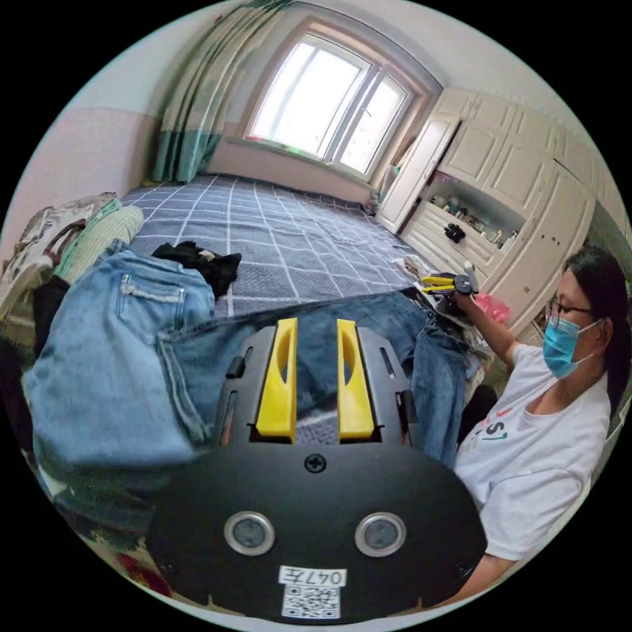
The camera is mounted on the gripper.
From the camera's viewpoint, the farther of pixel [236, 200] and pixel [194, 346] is pixel [236, 200].
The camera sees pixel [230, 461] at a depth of 4.5 cm.
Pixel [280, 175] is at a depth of 171.2 cm.
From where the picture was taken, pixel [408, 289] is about 109.7 cm away.
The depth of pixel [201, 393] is 24.1 cm.
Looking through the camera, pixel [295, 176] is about 178.0 cm away.
